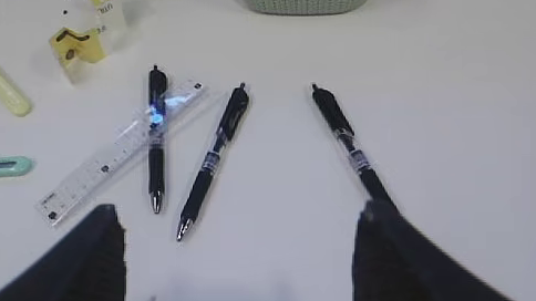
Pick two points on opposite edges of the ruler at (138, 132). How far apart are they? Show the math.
Real span ≈ 15.6 cm
Edges: (44, 215), (196, 82)
Span in pixels = √((196 - 44)² + (215 - 82)²) = 202 px
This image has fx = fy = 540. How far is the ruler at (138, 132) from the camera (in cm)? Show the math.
Depth = focal length × real span / span in pixels = 540 × 15.6 / 202 = 41.7 cm
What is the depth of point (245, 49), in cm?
49.8
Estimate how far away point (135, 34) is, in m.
0.524
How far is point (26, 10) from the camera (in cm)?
56.3
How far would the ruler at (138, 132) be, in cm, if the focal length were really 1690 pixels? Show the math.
Depth = focal length × real span / span in pixels = 1690 × 15.6 / 202 = 130.5 cm
